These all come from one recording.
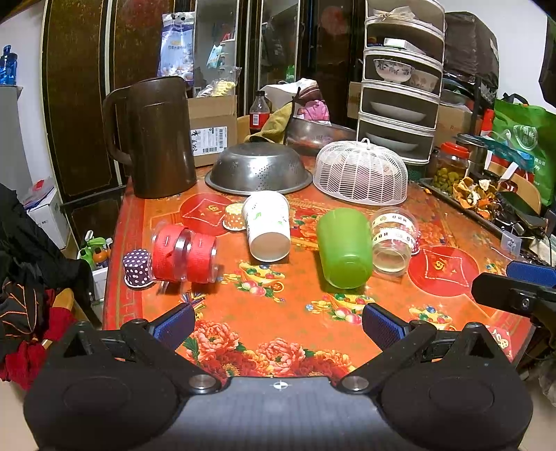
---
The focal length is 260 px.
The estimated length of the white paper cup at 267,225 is 99 millimetres.
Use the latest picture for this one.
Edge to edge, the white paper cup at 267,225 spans 56 millimetres.
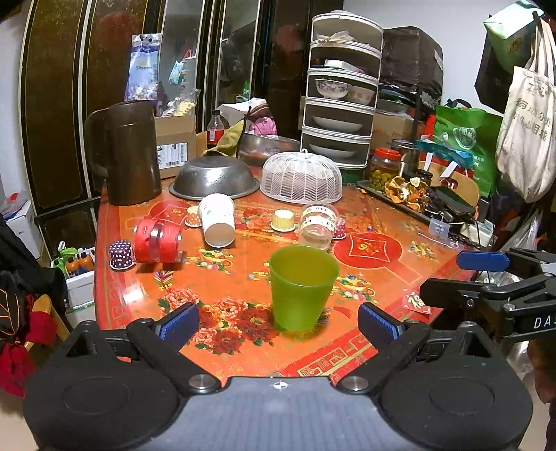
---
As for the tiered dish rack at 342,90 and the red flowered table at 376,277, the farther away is the tiered dish rack.
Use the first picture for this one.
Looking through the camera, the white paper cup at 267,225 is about 309 millimetres away.
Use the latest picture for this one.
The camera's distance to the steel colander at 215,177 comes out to 617 millimetres.
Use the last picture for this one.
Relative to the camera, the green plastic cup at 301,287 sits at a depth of 241 millimetres.
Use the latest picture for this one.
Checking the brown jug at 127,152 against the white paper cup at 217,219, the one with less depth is the white paper cup.
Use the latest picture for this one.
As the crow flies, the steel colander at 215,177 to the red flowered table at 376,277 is 442 millimetres.
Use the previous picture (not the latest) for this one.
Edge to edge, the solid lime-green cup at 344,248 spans 63 millimetres.
